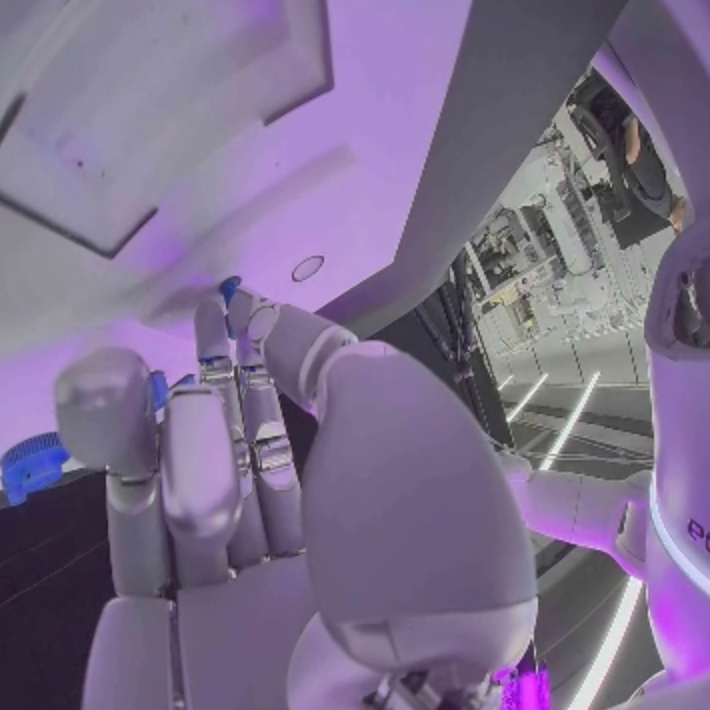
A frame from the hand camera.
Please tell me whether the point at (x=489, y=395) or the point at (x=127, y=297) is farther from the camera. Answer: the point at (x=489, y=395)
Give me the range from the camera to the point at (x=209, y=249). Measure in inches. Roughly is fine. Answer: roughly 4 inches
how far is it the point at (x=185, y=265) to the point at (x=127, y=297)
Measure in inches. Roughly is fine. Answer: roughly 1 inch
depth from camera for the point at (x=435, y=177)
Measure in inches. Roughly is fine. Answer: roughly 6 inches
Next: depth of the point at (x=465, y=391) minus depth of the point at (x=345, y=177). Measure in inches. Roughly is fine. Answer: roughly 23 inches
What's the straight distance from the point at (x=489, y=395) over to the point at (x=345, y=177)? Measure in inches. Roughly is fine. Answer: roughly 54 inches
